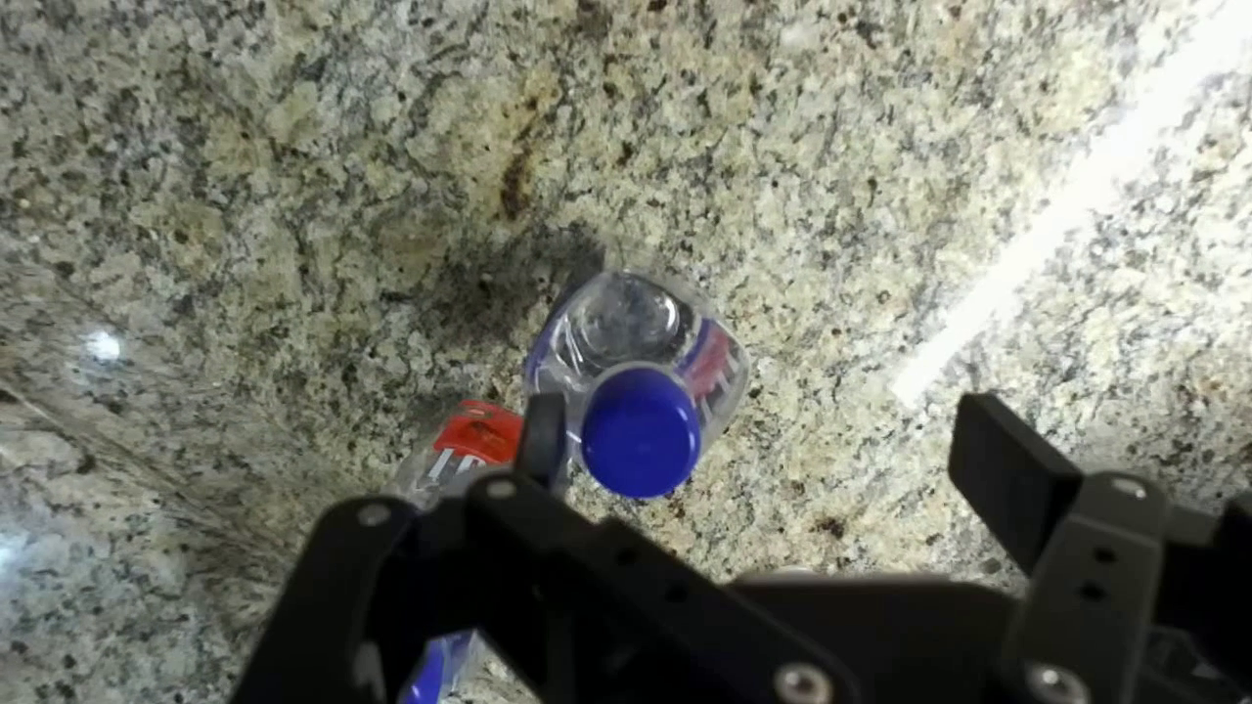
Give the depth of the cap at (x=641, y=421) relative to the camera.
I'd estimate 0.175 m.
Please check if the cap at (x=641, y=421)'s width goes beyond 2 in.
No.
